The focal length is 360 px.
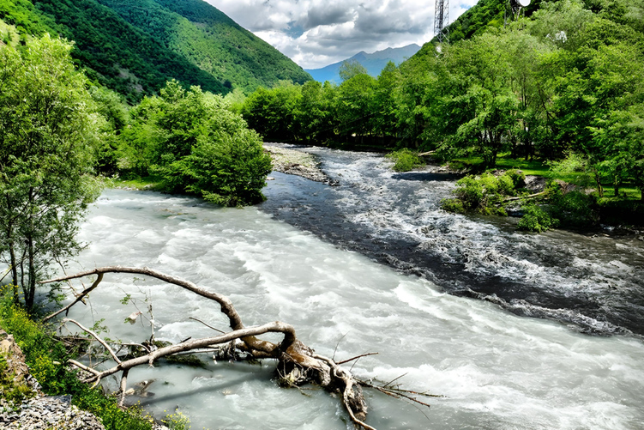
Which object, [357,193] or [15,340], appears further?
[357,193]

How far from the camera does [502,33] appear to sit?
53.8 metres

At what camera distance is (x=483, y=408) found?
338 inches

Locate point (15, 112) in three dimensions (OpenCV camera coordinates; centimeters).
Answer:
(-830, -279, 986)

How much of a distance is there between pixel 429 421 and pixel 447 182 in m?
30.8

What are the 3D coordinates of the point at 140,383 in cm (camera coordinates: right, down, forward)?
(-456, 422, 913)

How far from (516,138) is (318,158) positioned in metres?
27.9

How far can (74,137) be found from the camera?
35.0ft

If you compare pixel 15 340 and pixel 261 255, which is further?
pixel 261 255

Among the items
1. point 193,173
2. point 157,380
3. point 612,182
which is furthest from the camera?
point 193,173

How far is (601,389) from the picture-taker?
928 centimetres

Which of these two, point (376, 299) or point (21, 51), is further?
point (376, 299)

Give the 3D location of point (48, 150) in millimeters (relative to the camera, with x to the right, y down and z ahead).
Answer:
(-7828, -1842, 10405)

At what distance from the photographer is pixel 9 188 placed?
9700 millimetres

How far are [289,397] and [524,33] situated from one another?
54358 mm

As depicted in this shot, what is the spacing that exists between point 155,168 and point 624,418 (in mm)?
33039

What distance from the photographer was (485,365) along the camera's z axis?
10209mm

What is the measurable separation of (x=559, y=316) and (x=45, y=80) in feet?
58.5

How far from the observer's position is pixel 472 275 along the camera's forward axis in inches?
636

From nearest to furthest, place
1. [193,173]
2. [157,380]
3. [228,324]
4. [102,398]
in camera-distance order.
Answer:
[102,398], [157,380], [228,324], [193,173]

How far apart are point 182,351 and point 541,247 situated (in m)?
18.5

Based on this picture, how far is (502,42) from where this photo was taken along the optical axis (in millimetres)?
40045

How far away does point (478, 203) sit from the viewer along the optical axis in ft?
85.4
